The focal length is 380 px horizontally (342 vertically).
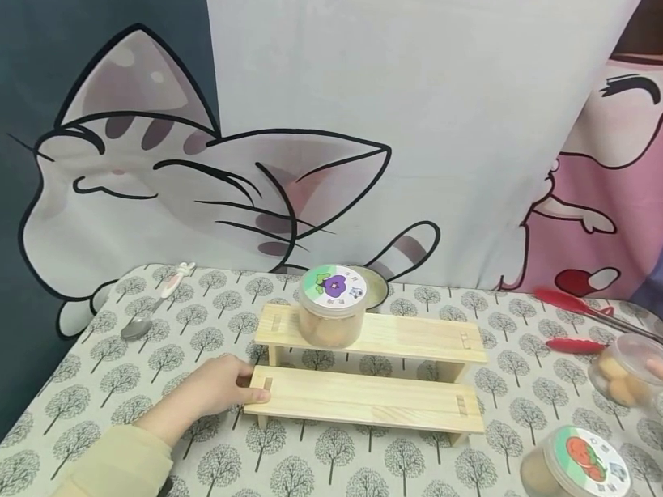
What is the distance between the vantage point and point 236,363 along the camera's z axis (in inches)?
18.27

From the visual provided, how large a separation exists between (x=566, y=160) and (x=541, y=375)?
14.61 inches

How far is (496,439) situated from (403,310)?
0.26 m

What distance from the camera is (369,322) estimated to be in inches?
20.16

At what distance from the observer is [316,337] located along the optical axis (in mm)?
480

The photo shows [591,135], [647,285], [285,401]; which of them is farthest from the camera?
[647,285]

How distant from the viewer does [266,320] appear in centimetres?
51.1

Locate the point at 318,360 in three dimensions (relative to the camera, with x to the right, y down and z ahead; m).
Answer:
(-0.020, 0.192, 0.593)

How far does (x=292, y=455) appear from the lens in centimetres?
48.0

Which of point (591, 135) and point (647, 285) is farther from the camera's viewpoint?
point (647, 285)

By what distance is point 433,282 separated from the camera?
0.74m

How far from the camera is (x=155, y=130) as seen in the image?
0.55 meters

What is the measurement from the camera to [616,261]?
70.0cm

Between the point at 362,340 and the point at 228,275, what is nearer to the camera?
the point at 362,340

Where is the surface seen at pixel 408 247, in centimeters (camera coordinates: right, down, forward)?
(13.9, -0.2, 68.4)

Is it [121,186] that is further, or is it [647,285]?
[647,285]

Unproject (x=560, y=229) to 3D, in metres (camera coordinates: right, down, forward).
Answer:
(0.405, -0.037, 0.662)

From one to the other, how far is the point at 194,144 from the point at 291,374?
0.39 metres

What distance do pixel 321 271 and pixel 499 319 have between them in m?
0.40

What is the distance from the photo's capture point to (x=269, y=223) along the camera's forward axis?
2.152ft

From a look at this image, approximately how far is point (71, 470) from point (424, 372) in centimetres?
44.5

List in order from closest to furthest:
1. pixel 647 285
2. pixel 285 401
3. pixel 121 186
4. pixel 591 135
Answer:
pixel 285 401
pixel 591 135
pixel 121 186
pixel 647 285

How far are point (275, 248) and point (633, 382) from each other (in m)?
0.62
